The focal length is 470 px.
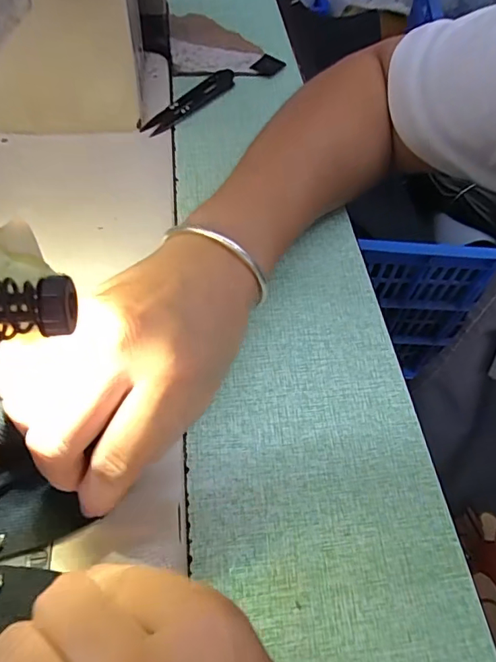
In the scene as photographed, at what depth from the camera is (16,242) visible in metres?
0.133

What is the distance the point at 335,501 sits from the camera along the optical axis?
8.39 inches

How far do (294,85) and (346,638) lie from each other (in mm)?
405

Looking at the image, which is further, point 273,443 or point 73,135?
point 73,135

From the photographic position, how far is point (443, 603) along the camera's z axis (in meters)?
0.192

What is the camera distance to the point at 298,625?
0.608ft

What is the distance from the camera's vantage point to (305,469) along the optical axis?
22.1cm

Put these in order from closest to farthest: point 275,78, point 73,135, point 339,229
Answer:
point 339,229, point 73,135, point 275,78

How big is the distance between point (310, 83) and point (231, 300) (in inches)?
7.30

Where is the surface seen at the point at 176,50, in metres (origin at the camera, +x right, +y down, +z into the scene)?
(-0.062, -0.245, 0.414)

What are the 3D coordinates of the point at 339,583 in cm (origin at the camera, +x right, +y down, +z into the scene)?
(3.8, 10.4, 19.5)

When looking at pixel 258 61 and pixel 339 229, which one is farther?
pixel 258 61

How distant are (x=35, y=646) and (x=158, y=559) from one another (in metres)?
0.072

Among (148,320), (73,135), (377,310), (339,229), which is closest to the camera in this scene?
(148,320)

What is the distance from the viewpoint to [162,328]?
0.172m

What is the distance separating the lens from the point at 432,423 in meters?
0.302

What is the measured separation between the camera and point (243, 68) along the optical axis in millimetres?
409

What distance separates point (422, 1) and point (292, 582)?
4.307 feet

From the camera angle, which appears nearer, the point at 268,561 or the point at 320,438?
the point at 268,561

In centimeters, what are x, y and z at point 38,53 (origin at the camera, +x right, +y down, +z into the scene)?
(-13.0, -17.2, 29.3)

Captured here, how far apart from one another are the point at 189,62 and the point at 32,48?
156 mm

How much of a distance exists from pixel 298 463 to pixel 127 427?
91 mm

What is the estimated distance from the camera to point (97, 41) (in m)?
0.309
